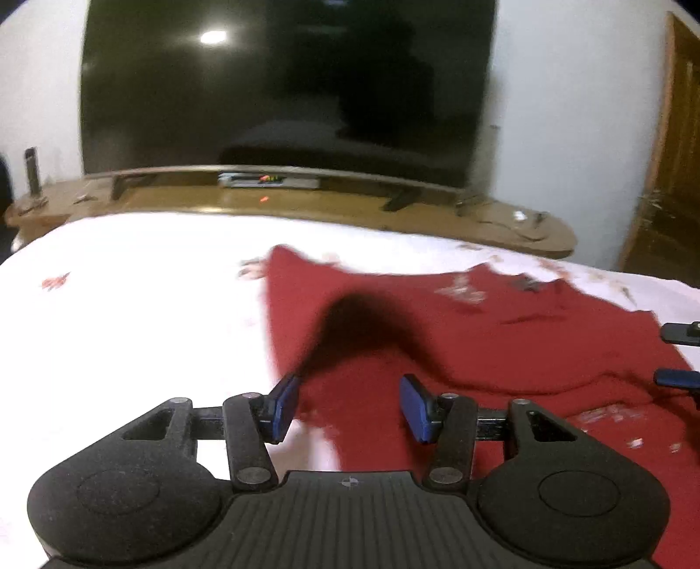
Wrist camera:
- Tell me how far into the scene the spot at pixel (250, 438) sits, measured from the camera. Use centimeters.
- 7.8 cm
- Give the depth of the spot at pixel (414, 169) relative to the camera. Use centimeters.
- 80.4 cm
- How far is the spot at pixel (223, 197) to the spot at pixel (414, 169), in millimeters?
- 505 mm
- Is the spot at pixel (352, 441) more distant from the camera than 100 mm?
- yes
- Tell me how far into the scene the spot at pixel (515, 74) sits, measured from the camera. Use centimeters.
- 82.9 cm
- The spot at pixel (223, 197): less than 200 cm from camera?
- yes
